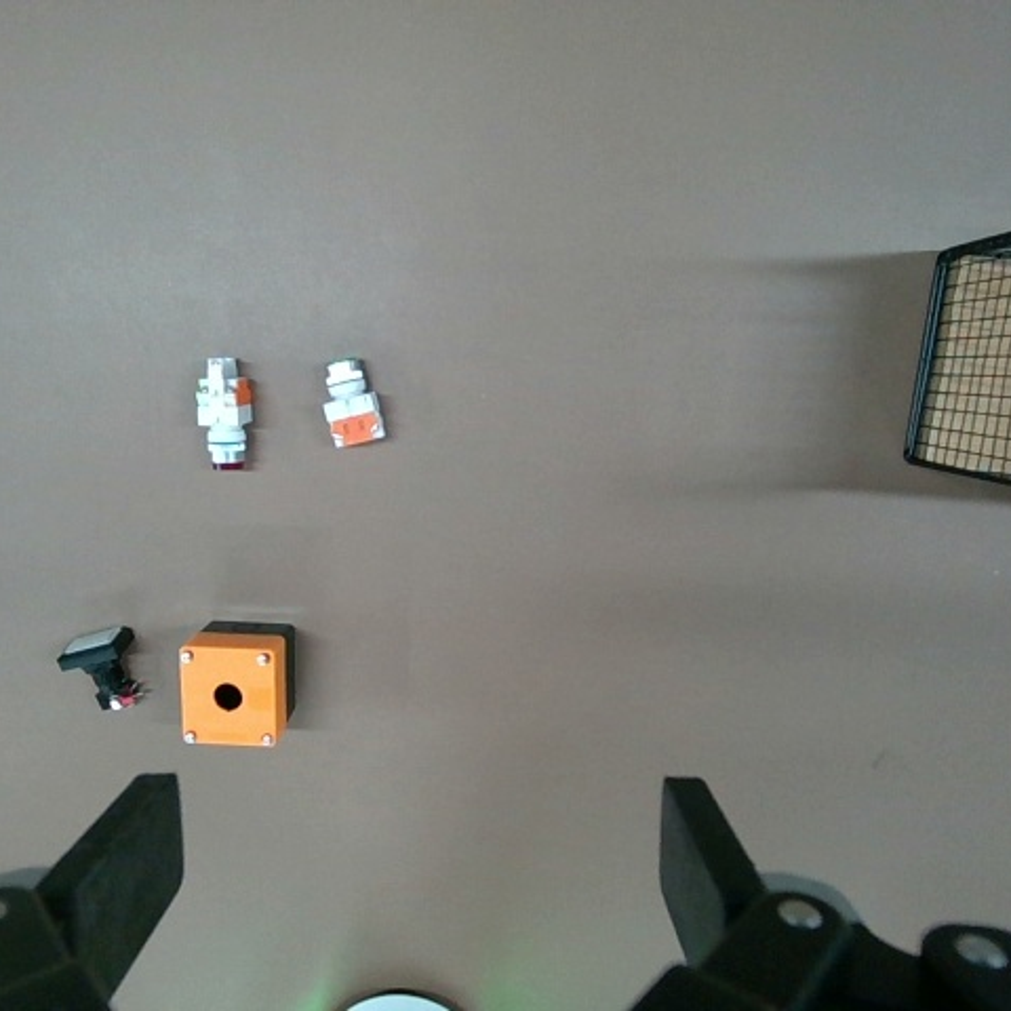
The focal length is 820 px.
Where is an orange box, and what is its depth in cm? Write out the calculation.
Pixel: (239, 685)
Opposite edges: (182, 684), (293, 684)
Size in pixels = 293 - 182 = 111 px
Real size ~ 8.3 cm
Distance = focal length * real size / size in pixels = 820 * 8.3 / 111 = 61.3 cm
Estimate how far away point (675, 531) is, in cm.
64.2
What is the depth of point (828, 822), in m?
0.684
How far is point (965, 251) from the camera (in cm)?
57.1
